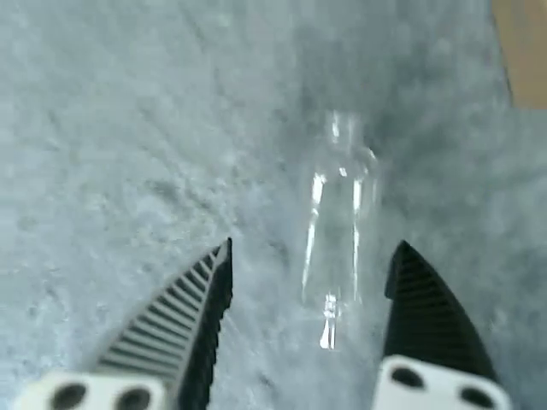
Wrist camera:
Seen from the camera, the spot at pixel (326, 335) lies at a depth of 20.5 centimeters.
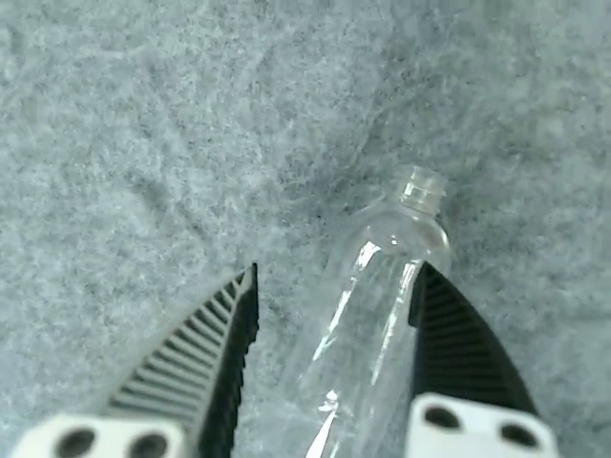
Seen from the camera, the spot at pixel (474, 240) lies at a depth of 16.6 centimeters.
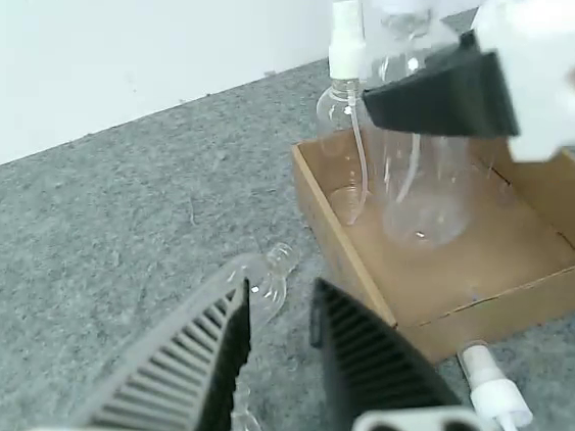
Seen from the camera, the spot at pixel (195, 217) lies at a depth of 37.1 centimeters.
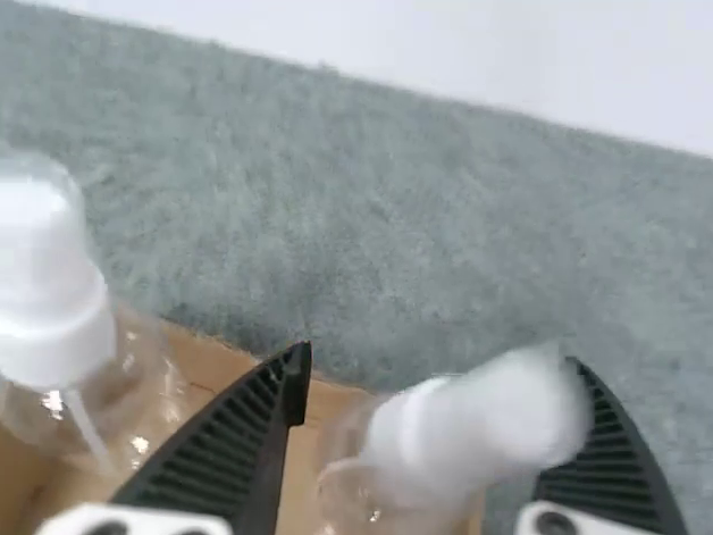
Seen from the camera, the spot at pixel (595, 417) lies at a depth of 10.0 centimeters.
